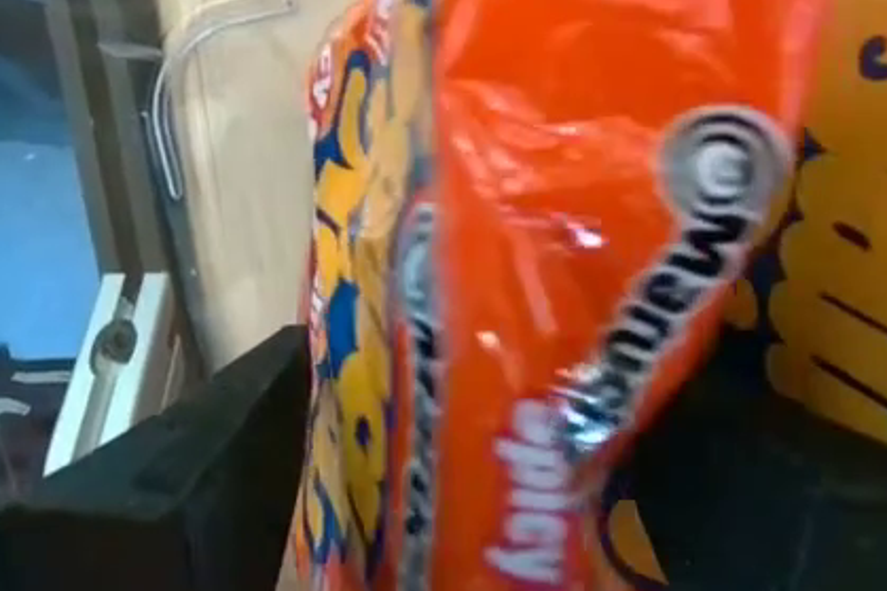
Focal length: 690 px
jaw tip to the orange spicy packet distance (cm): 6.0
